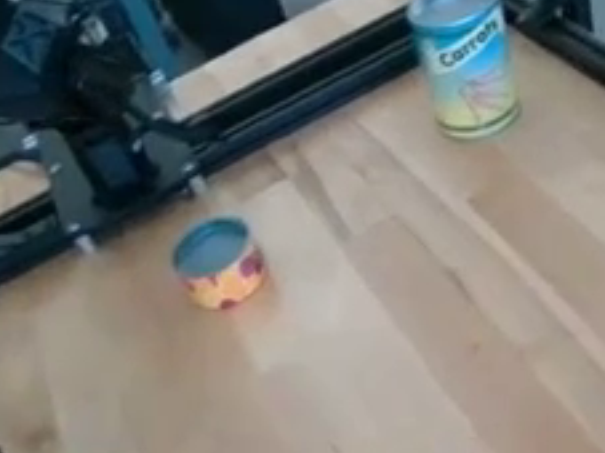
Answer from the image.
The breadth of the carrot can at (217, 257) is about six centimetres.
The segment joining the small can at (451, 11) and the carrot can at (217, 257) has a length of twenty-four centimetres.
